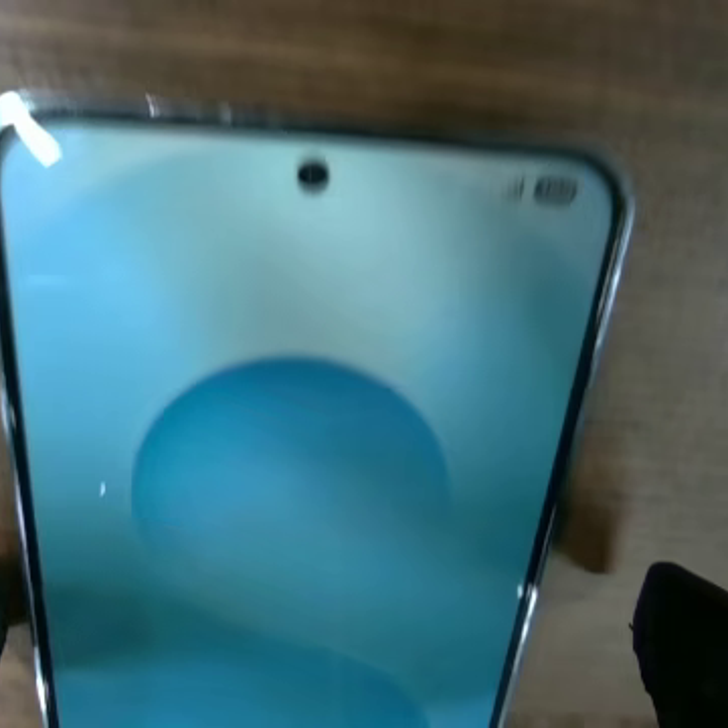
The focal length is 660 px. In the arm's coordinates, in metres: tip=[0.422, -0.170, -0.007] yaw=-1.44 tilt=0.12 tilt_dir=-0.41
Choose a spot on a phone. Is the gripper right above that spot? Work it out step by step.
Phone: pixel (300, 296)
Spot straight below the gripper: (320, 597)
Offset right in the image ~ -0.003 m
Offset up in the image ~ 0.046 m
Image right, in the arm's axes = (cos(yaw), sin(yaw)) = (cos(-1.44), sin(-1.44)) = (0.130, -0.991)
Image up, in the arm's axes = (-sin(yaw), cos(yaw)) = (0.991, 0.130)
Move = offset right * image right + offset up * image up = -0.003 * (0.130, -0.991) + 0.046 * (0.991, 0.130) = (0.045, 0.009) m
Target = tip + move = (0.422, -0.170) + (0.045, 0.009) = (0.467, -0.161) m
Distance to move = sqrt(0.045**2 + 0.009**2) = 0.046 m
Lined up (within 0.02 m)? 0.046 >= 0.02, so no
